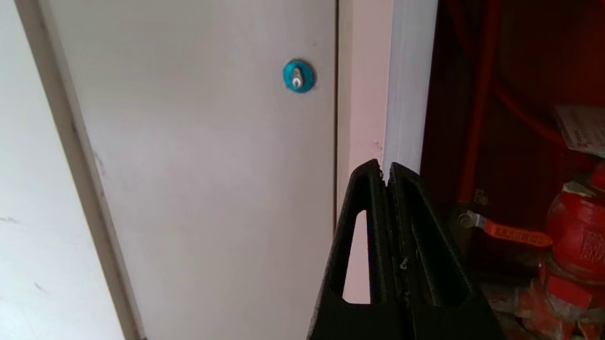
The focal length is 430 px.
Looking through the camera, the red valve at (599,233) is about 42 cm away.
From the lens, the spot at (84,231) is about 100 cm away.
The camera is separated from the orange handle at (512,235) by 47 cm.
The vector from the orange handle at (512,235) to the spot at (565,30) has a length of 23 cm.
